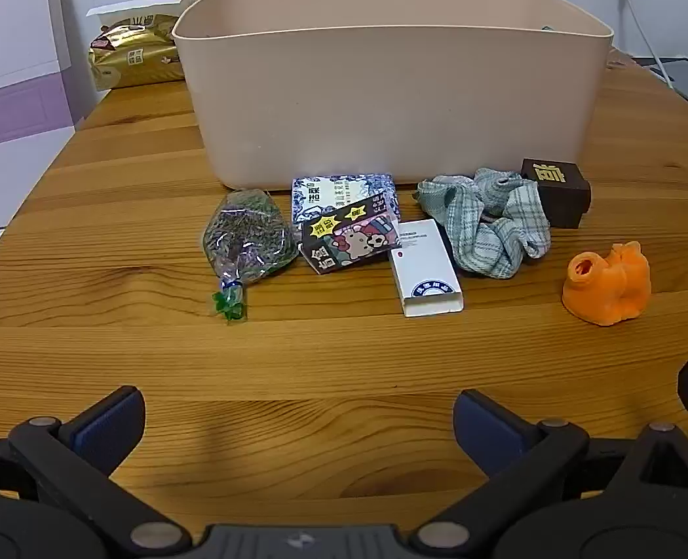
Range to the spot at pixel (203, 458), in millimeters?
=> 195 mm.
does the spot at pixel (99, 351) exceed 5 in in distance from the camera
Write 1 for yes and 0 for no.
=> 1
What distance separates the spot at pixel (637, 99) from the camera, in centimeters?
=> 47.7 cm.
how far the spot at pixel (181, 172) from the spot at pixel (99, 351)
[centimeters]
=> 17.8 cm.
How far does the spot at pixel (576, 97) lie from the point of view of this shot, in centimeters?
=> 28.9 cm.
